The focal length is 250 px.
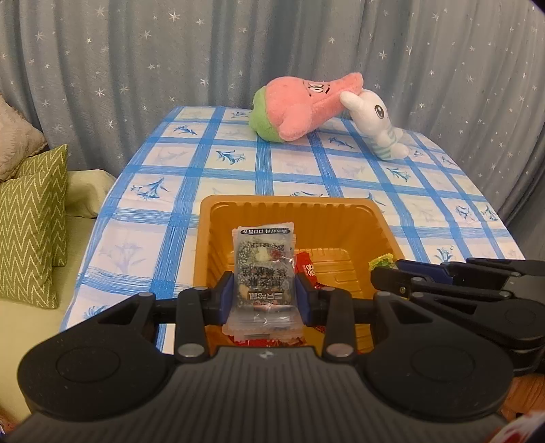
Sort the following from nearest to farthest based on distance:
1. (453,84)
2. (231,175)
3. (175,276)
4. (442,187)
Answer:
1. (175,276)
2. (231,175)
3. (442,187)
4. (453,84)

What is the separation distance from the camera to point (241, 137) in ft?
1.716

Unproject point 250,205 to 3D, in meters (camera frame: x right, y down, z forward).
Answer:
(-0.017, -0.011, 0.284)

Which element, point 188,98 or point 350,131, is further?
point 188,98

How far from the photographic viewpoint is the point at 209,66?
0.606 meters

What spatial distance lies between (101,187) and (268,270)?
753mm

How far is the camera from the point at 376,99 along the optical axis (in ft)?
1.472

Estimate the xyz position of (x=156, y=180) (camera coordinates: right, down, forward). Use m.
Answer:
(-0.181, -0.059, 0.393)

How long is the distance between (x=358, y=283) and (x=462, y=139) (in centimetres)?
87.2

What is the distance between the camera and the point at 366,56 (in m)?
0.578

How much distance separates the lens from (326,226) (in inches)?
12.17

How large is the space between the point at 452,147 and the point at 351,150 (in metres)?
0.607

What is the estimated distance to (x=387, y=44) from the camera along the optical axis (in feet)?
1.798

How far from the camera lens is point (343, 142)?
563 millimetres

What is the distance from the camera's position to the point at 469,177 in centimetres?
93.3

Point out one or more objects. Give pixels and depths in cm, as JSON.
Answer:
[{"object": "orange plastic tray", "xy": [382, 225], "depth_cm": 28.1}, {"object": "white rabbit plush", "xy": [378, 123], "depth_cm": 44.6}]

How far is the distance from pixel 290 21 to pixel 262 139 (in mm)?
400

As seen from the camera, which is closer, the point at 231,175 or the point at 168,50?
the point at 231,175
